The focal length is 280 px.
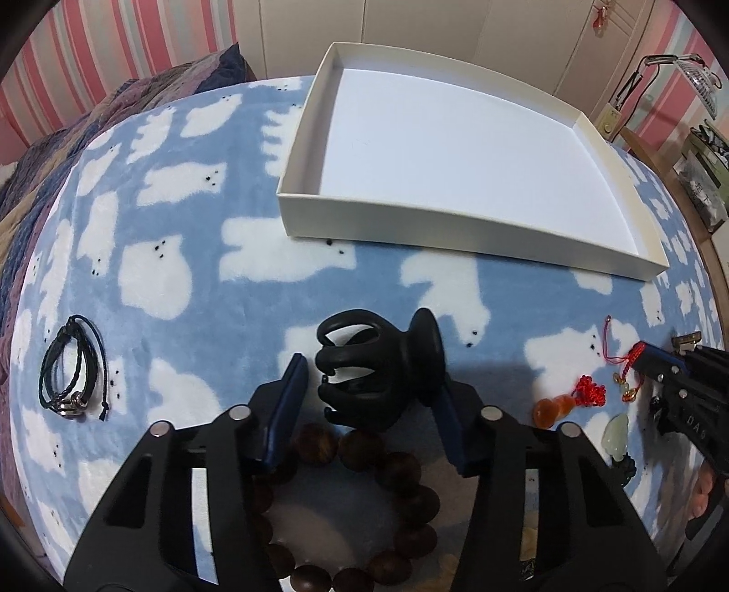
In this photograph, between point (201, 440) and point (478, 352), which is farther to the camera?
point (478, 352)

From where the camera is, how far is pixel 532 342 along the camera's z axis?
0.464 feet

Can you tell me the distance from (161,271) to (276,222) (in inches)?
3.00

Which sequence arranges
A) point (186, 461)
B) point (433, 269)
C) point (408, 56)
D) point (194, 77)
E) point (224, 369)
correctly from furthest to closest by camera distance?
point (194, 77) → point (408, 56) → point (433, 269) → point (224, 369) → point (186, 461)

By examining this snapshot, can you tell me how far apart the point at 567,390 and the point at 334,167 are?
0.21 m

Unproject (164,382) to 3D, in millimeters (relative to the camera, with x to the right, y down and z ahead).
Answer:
(-102, 47, 112)

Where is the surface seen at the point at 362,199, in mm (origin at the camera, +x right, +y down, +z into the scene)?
(-1, -41, 121)

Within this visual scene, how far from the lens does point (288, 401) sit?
9.0 centimetres

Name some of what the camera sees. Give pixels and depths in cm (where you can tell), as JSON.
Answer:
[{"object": "blue fleece blanket", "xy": [173, 255], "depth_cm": 13.8}, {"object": "black cord bracelet", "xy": [71, 367]}]

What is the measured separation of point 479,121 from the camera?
22.3 cm

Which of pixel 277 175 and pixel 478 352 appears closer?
pixel 478 352

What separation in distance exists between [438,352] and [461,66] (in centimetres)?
31.6

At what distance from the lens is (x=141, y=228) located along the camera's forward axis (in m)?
0.14

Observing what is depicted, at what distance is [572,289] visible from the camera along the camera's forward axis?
6.27 inches

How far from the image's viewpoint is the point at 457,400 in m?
0.09

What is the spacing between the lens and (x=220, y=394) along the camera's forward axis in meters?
0.12

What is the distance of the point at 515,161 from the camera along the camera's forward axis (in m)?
0.20

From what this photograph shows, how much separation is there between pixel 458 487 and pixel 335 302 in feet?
0.37
